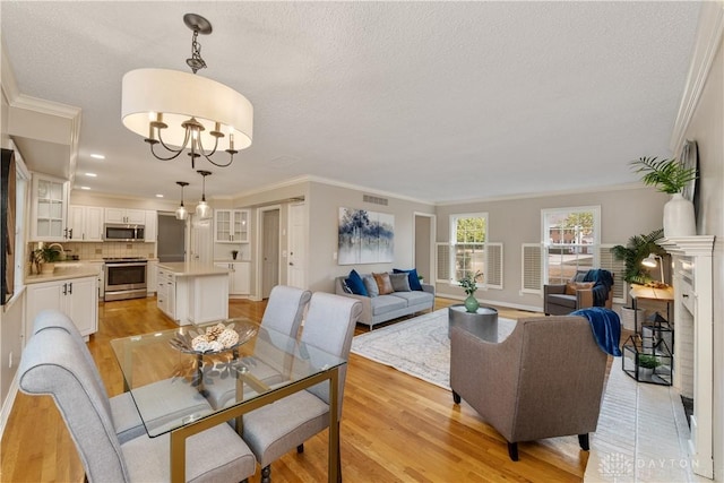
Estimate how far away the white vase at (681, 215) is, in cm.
197.6
